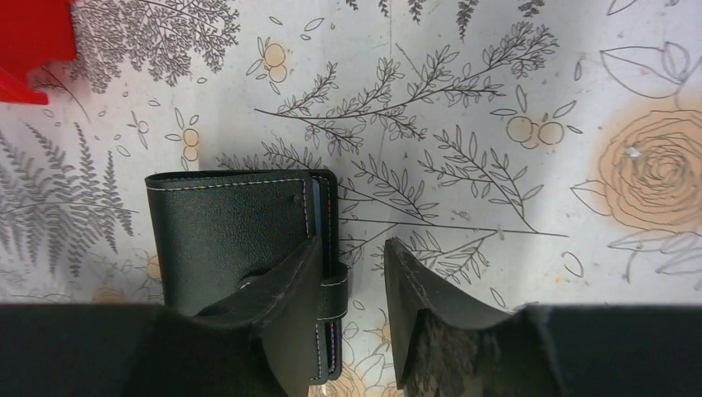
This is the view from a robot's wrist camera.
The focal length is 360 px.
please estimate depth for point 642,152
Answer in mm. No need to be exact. 119 mm
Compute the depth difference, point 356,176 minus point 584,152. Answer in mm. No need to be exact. 29 mm
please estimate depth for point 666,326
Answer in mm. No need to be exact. 33 mm
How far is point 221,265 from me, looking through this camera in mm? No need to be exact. 150 mm
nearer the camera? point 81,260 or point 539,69 point 539,69
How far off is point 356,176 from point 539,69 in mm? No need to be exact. 79 mm
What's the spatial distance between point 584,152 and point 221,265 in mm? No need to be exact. 146 mm
